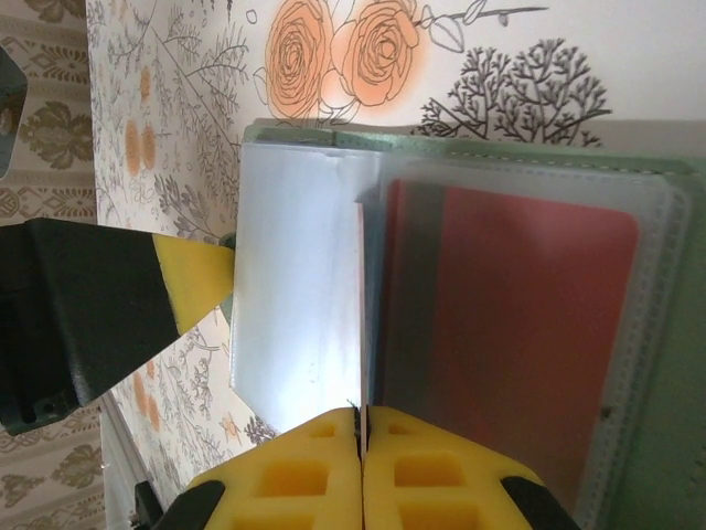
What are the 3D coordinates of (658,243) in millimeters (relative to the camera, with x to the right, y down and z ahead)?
(48, -3, 68)

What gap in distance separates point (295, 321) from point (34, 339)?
0.262 feet

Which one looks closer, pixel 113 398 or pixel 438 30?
pixel 438 30

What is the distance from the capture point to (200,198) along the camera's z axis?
21.8 cm

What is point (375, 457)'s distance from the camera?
6.8cm

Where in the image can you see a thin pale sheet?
(360, 309)

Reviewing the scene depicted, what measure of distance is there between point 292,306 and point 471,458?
0.268 feet

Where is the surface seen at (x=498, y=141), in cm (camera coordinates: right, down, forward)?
(3.0, -2.6, 9.0)

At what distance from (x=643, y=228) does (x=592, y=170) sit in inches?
0.51

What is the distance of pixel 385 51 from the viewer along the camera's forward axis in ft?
0.37

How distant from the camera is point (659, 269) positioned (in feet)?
0.22

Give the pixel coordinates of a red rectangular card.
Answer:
(530, 320)

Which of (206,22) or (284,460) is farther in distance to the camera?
(206,22)

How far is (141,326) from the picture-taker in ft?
0.46

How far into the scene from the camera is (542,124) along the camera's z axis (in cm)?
8.2

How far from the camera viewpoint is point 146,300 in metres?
0.14

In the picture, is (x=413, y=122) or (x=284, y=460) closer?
(x=284, y=460)

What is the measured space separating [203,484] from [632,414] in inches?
2.76

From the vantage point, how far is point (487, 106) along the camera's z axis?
91 mm
